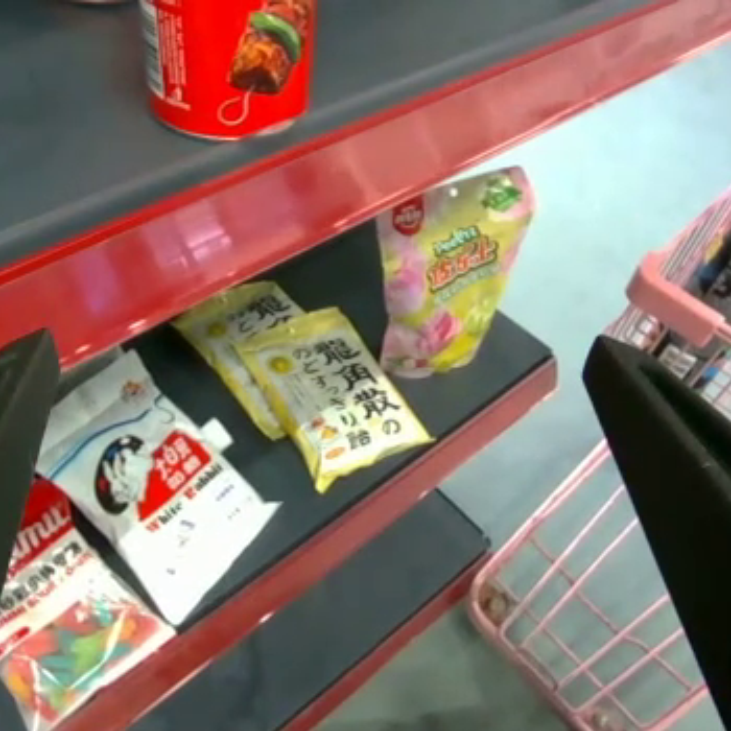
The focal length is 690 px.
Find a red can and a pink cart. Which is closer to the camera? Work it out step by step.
Red can: at (226, 44), depth ~ 23.8 cm
Pink cart: at (556, 623), depth ~ 108.2 cm
Depths: 23.8 < 108.2
Closer: red can
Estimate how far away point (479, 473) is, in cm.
125.6
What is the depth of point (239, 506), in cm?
61.7
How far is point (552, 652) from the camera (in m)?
1.046
